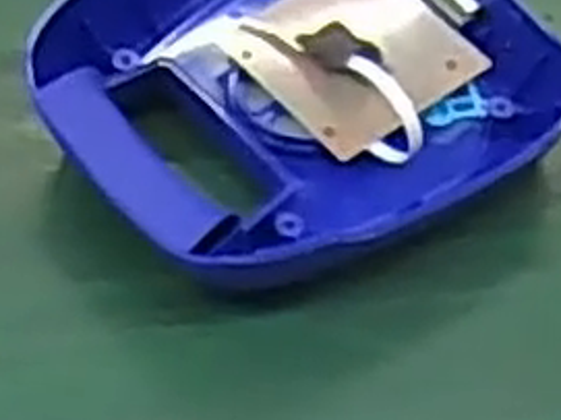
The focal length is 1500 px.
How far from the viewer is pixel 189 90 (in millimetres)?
574

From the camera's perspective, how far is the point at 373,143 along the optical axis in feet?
1.833

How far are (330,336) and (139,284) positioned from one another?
2.76 inches

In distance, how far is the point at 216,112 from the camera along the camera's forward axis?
0.570 metres

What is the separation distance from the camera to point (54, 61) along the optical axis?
0.544 metres

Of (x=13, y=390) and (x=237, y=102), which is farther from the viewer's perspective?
(x=237, y=102)

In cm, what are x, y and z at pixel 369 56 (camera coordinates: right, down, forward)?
(3.3, -5.7, 56.1)

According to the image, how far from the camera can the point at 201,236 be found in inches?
20.03

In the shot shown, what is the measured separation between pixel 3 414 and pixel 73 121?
106 mm

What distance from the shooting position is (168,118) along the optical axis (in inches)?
23.13

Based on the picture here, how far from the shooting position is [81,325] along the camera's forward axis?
1.716 ft

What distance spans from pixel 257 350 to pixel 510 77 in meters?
0.157

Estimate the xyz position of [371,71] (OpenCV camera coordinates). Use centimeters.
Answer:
(3.4, -5.1, 55.1)

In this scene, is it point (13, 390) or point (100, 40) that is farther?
point (100, 40)

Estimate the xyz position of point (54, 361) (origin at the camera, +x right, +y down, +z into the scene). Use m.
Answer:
(-0.078, 0.052, 0.519)

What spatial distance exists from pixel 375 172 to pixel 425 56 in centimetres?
5.5

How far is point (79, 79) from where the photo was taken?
546 millimetres

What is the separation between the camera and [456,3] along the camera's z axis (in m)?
0.605

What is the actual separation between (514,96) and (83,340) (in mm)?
194
